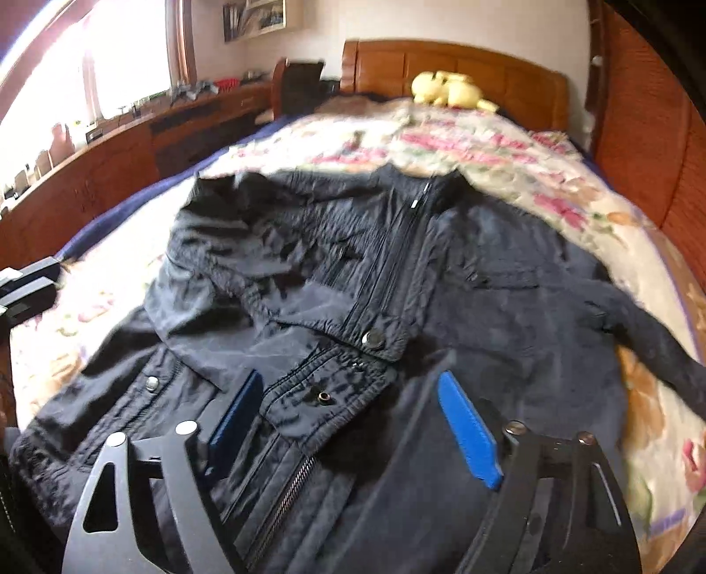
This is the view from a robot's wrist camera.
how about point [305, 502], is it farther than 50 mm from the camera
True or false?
true

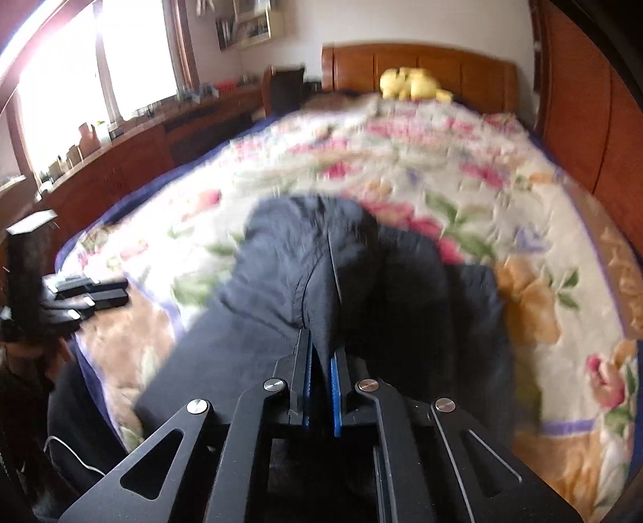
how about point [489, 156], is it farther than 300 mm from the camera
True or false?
true

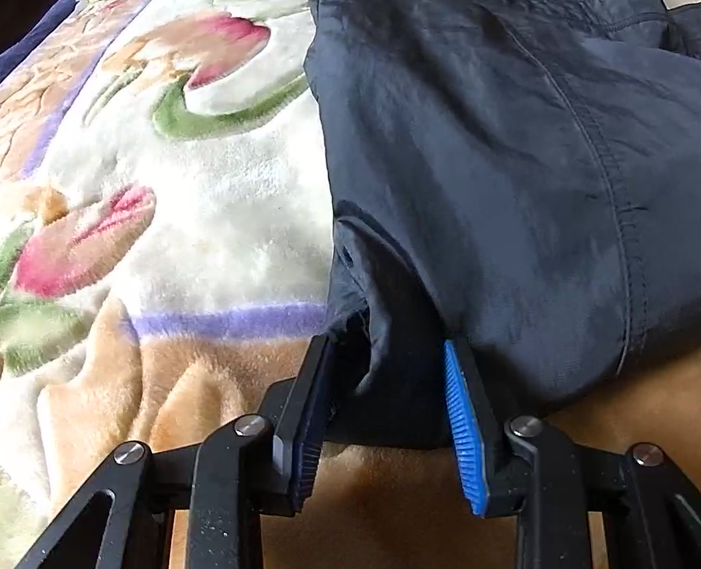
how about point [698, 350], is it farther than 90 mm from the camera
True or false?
true

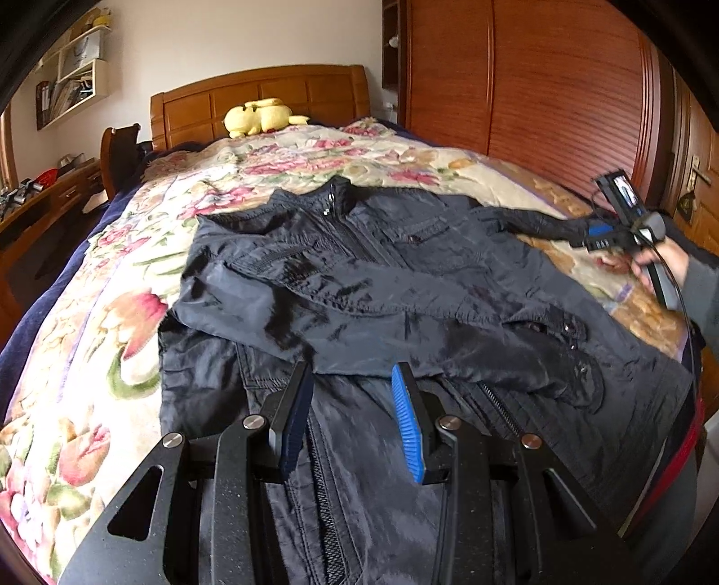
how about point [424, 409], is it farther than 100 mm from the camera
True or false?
false

